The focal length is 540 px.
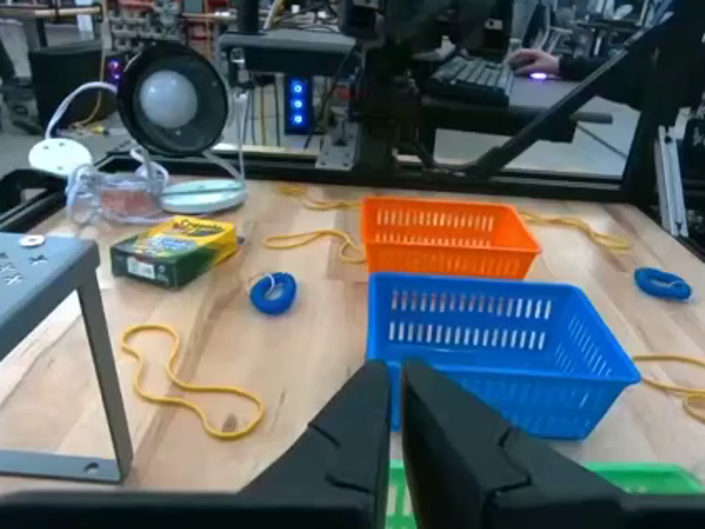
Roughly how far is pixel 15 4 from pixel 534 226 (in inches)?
175.22

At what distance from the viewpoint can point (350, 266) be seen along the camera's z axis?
528mm

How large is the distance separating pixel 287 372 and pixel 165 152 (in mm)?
303

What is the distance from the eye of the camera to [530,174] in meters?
0.781

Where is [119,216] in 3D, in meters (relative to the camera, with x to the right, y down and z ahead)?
(-0.251, -0.052, 0.577)

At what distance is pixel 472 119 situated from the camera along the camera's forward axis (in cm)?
104.4

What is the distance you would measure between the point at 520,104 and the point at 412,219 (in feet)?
2.048

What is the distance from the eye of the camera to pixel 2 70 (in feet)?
11.588

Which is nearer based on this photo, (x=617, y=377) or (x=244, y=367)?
(x=617, y=377)

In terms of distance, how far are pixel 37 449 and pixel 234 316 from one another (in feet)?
0.563

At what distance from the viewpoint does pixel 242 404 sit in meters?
0.341

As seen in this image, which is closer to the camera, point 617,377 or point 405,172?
point 617,377

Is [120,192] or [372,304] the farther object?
[120,192]

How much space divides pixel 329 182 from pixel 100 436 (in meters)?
0.510

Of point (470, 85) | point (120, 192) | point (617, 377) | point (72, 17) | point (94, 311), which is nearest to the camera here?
point (94, 311)

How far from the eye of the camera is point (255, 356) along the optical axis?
0.388m

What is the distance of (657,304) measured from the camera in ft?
1.621

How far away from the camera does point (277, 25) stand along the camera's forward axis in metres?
1.281

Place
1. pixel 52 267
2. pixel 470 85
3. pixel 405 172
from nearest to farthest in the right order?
pixel 52 267
pixel 405 172
pixel 470 85

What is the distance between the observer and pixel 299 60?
3.702 feet

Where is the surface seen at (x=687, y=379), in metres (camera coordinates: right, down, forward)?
(0.245, 0.084, 0.392)

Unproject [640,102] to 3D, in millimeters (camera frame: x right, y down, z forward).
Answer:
(398, -223, 753)

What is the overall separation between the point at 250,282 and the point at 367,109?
327 mm
